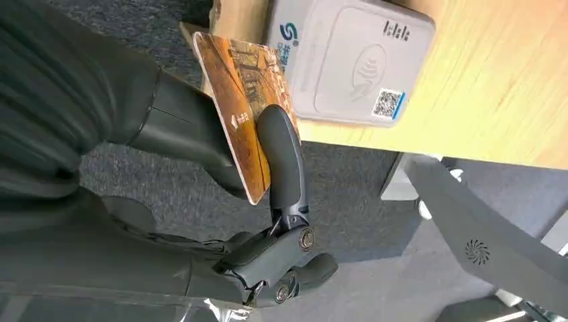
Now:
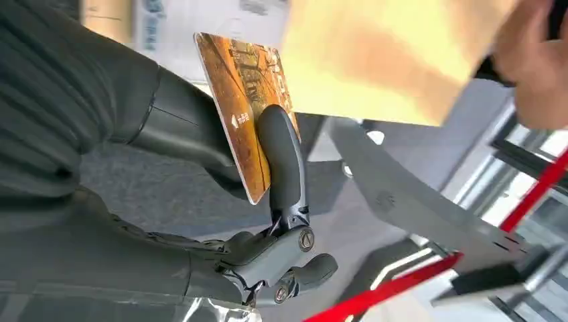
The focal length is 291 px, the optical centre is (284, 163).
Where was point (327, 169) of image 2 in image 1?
[400, 209]
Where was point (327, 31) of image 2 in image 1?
[463, 57]
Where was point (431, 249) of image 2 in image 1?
[524, 312]
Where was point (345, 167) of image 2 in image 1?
[423, 208]
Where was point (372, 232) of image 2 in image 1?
[449, 283]
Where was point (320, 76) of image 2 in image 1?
[447, 111]
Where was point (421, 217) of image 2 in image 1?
[529, 277]
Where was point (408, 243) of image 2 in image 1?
[493, 300]
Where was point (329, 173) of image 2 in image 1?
[402, 213]
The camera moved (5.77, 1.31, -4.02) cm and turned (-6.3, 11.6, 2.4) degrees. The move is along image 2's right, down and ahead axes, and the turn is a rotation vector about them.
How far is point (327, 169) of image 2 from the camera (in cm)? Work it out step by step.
In image 1: (400, 209)
Lens distortion: small
Without the rotation = (400, 209) rotated by (6.3, -11.6, -2.4) degrees = (336, 172)
Parallax in x = 336 - 327 = 9 px, too small to triangulate
Depth ≈ 186.9 cm
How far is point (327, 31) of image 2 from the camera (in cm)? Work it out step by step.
In image 1: (463, 57)
Lens distortion: small
Without the rotation = (463, 57) rotated by (6.3, -11.6, -2.4) degrees = (391, 25)
Parallax in x = 391 - 327 = 64 px
Pixels from centre = 391 - 284 = 107 px
Depth = (focal length × move right - pixels from centre × move ahead) / parallax = (291 × 5.77 - 107 × (-4.02)) / 64 = (1679.07 - (-430.14)) / 64 = 2109.21 / 64 = 33.0 cm
